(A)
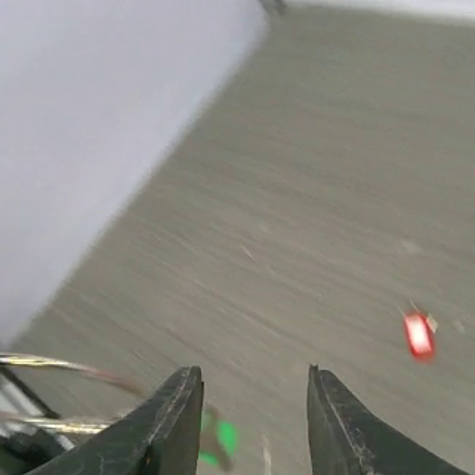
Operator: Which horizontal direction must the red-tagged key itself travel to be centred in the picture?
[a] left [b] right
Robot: [a]
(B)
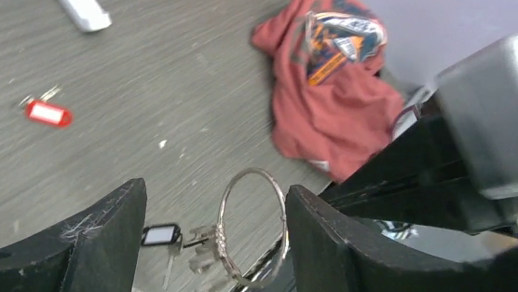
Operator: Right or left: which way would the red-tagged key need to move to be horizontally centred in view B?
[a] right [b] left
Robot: [a]
